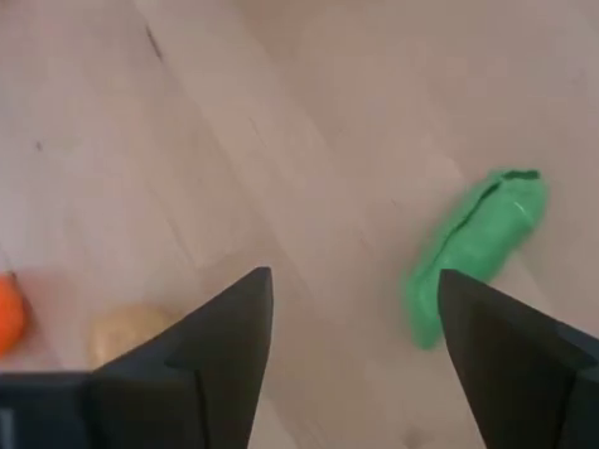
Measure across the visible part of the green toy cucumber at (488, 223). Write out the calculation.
Physical size ≈ 8.6 cm
Opposite edges: (409, 319), (533, 170)
Size in pixels = √((533 - 409)² + (319 - 170)²) = 194 px
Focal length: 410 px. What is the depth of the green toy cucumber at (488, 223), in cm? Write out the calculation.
Distance from the camera = focal length · physical size / size in pixels = 410 · 8.6 / 194 = 18.2 cm
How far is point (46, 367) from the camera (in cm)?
23.3
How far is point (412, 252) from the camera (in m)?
0.21
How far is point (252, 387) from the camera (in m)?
0.08
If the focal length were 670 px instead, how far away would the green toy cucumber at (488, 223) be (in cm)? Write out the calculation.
Distance from the camera = focal length · physical size / size in pixels = 670 · 8.6 / 194 = 29.7 cm
